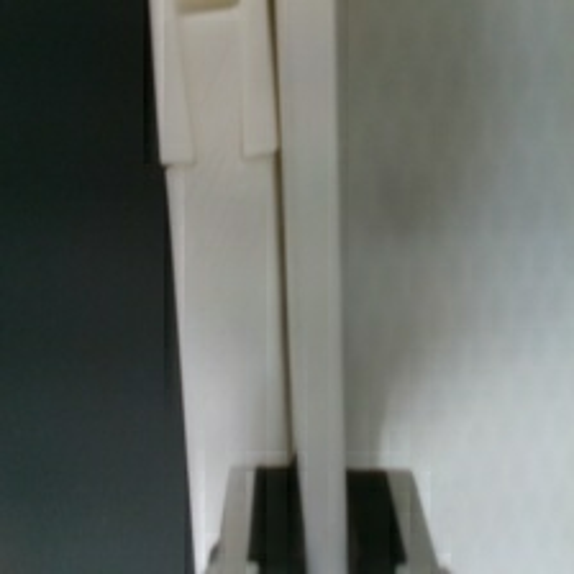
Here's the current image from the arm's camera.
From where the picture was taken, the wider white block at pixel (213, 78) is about 7.4 cm away.
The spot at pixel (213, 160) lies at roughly 7.6 cm from the camera.
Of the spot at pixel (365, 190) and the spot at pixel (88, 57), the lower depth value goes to the spot at pixel (365, 190).
